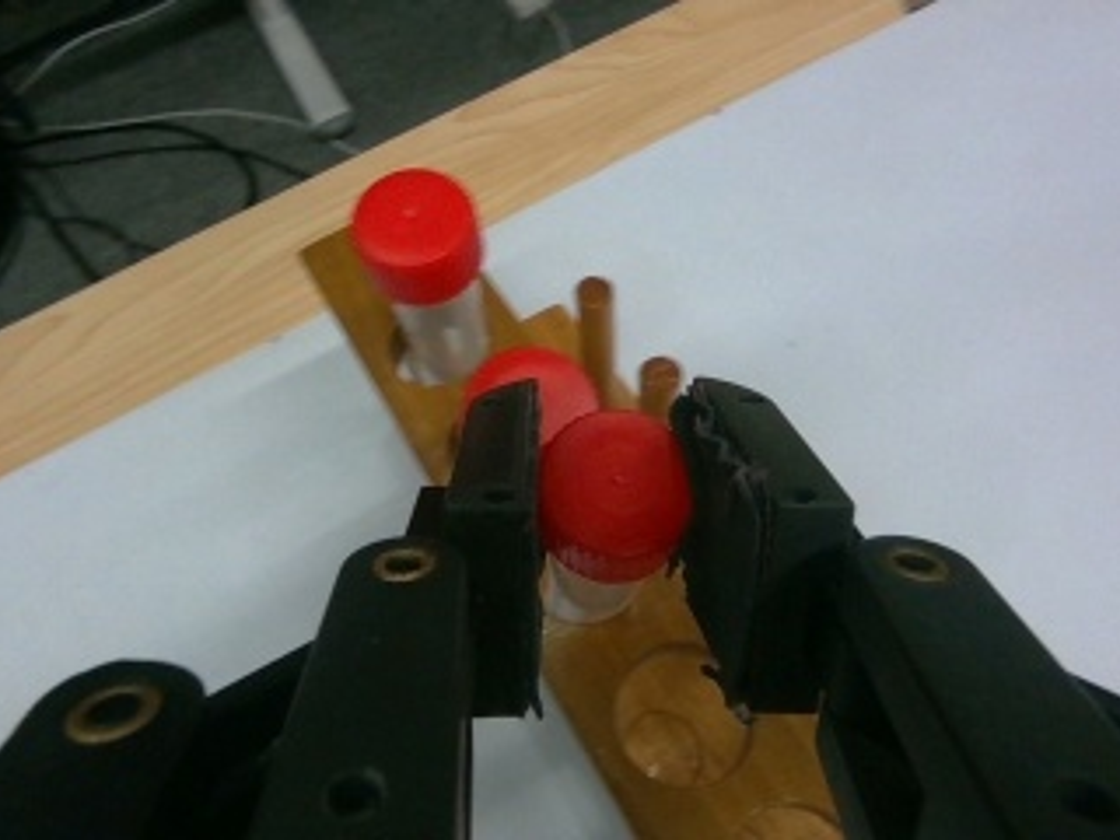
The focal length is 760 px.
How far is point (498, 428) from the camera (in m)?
0.088
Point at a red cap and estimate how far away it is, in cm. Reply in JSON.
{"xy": [414, 232], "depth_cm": 12.1}
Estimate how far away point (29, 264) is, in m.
1.238
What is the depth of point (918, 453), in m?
0.231
